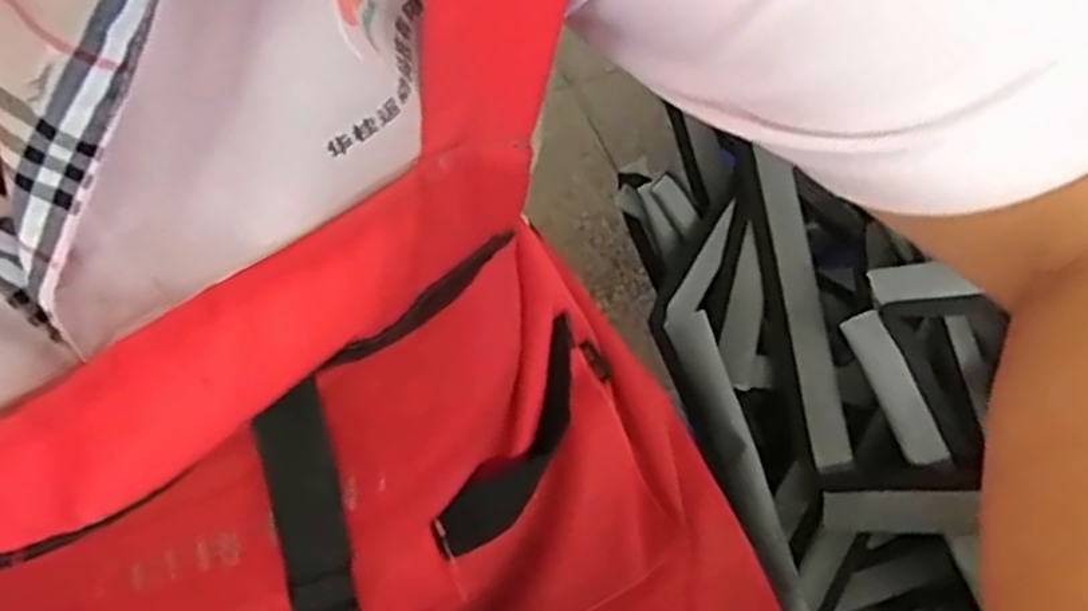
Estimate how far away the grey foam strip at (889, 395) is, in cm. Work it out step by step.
Opposite edges: (858, 314), (933, 464)
Actual span ≈ 9.5 cm
Apparent span = √((933 − 858)² + (464 − 314)²) = 168 px
Focal length ≈ 870 px
Distance = focal length × actual span ÷ apparent span = 870 × 9.5 ÷ 168 = 49.2 cm
